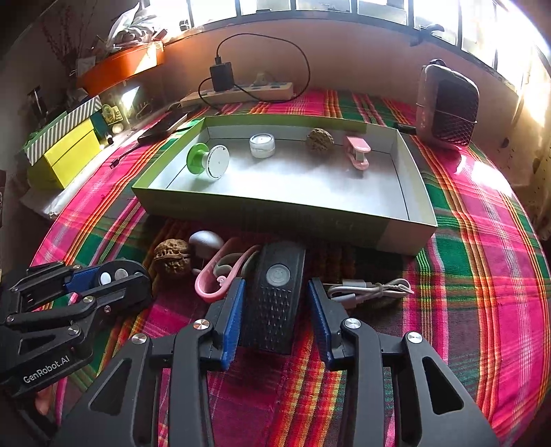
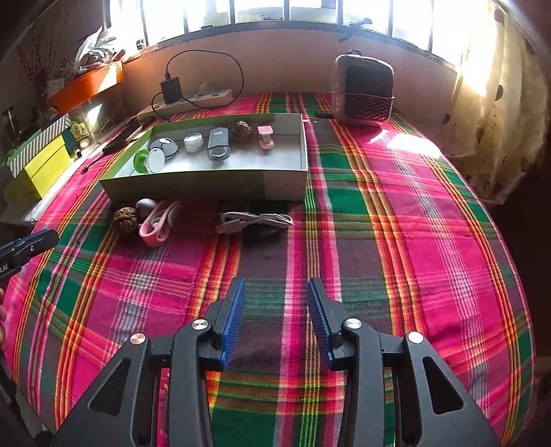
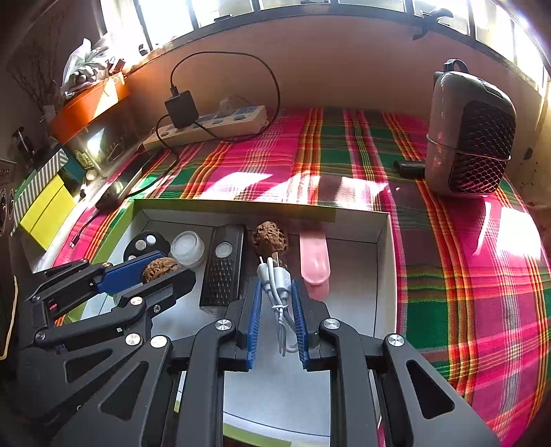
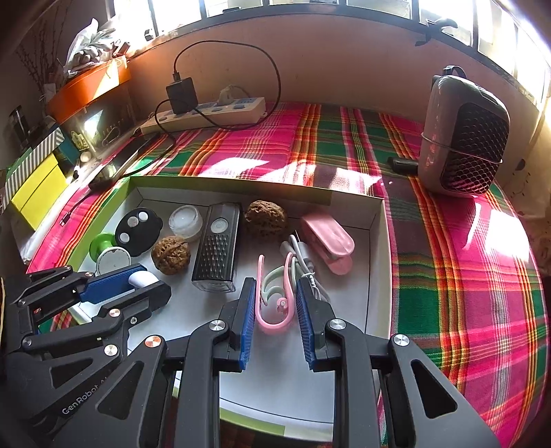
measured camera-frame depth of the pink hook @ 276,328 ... 10.6 cm
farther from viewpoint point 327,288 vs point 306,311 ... Point 327,288
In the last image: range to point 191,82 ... 30.5 cm
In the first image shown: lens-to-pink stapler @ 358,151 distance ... 18.3 cm
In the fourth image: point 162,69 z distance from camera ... 34.3 cm
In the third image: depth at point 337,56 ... 26.8 cm
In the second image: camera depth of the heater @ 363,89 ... 26.7 cm
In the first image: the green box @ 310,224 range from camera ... 13.4 cm
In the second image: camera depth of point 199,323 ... 7.7 cm
